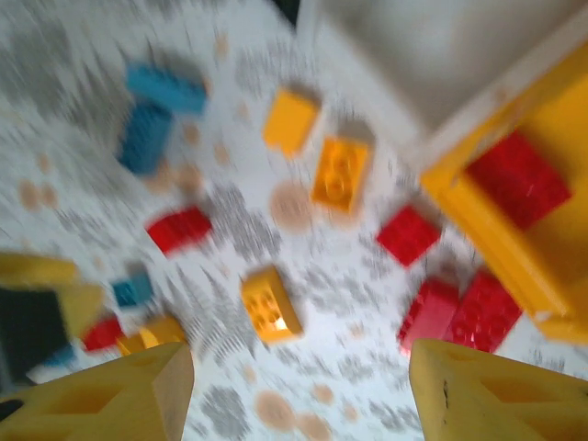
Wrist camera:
If each object's y is its pixel distance from the top edge of the image, which is nearer zero, the orange-yellow brick at (292, 115) or the orange lego at (274, 319)?
the orange-yellow brick
Cropping in from just one edge, from which edge, bottom or top, would the orange-yellow brick at (292, 115) survive longer than the orange lego at (274, 319)?
bottom
If the image were rotated 180 degrees, which side would the white container at (429, 68) be on, left or right?
left
